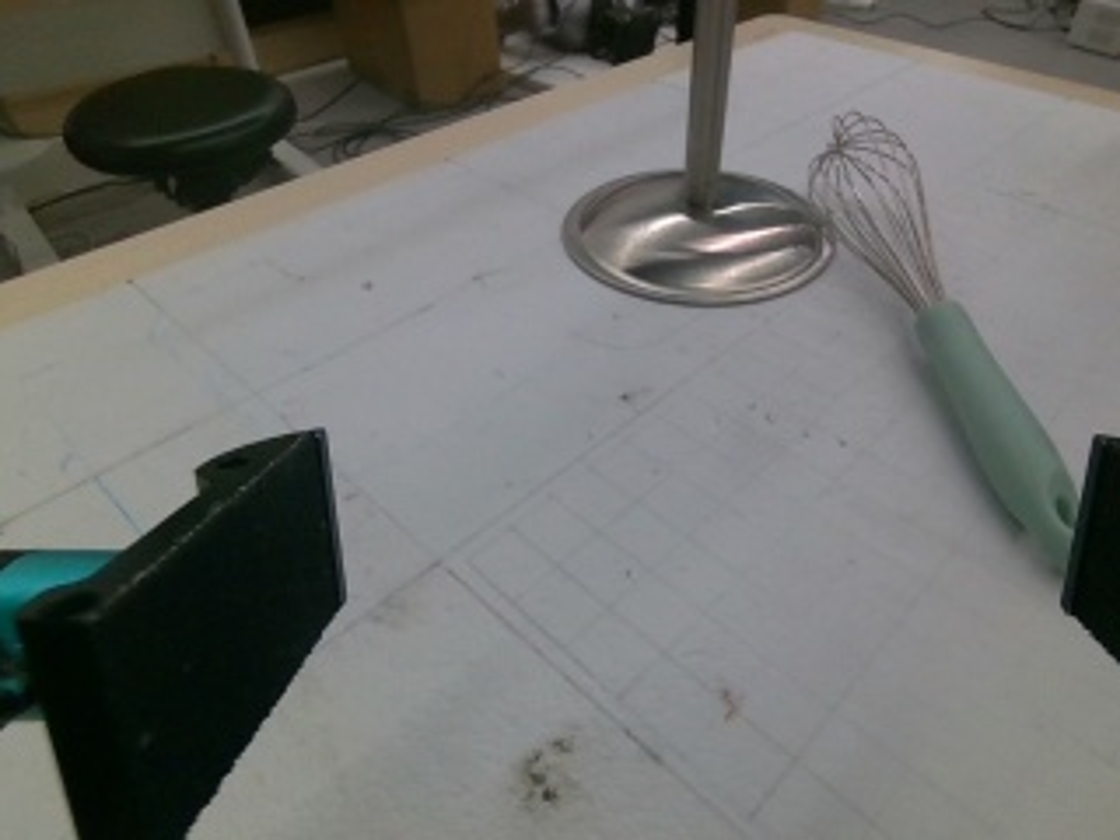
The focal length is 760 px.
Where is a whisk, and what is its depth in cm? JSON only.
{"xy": [866, 187], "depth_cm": 46.5}
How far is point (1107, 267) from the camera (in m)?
0.398
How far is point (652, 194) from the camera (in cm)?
43.8
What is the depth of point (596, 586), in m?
0.249
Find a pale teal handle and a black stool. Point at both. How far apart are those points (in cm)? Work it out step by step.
Pale teal handle: at (1006, 432), depth ≈ 27.3 cm
Black stool: at (180, 127), depth ≈ 102.9 cm
Offset across the image ≈ 84.9 cm
Depth offset = 102.9 - 27.3 = 75.6 cm
Distance = sqrt(offset across the image^2 + depth offset^2) = sqrt(84.9^2 + 75.6^2) = 113.7 cm
